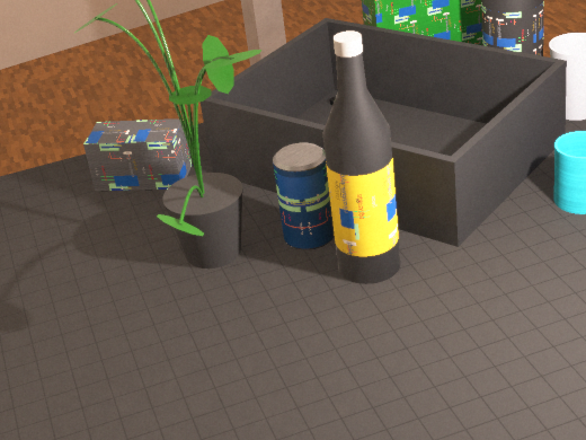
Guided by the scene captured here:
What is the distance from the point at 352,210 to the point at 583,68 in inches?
18.71

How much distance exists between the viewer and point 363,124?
1.191m

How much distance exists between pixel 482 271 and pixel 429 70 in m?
0.417

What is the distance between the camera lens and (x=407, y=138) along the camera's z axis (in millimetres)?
1575

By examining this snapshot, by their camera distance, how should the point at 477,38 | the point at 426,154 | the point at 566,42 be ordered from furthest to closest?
the point at 477,38, the point at 566,42, the point at 426,154

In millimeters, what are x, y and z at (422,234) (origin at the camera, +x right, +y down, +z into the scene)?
(162, 18, 1364)

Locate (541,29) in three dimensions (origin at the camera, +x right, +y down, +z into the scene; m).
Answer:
(0.358, -0.273, 1.567)

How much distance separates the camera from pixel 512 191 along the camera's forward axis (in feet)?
4.679

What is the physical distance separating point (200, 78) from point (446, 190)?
323 mm

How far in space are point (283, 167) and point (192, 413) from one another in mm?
329

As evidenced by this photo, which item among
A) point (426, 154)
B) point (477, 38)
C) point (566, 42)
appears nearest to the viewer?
point (426, 154)

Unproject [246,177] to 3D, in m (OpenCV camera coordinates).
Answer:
(-0.065, -0.059, 1.518)

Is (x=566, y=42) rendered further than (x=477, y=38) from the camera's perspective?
No

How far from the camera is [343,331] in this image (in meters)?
1.226

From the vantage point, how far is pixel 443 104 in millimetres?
1615

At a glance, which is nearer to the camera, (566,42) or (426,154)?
(426,154)

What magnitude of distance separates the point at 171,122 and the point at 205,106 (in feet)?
0.228

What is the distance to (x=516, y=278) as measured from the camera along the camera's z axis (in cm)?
127.1

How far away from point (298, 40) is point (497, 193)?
1.372 feet

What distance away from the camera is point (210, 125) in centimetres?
151.0

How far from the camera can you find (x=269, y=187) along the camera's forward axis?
1.498 metres

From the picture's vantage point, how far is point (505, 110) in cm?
136.6
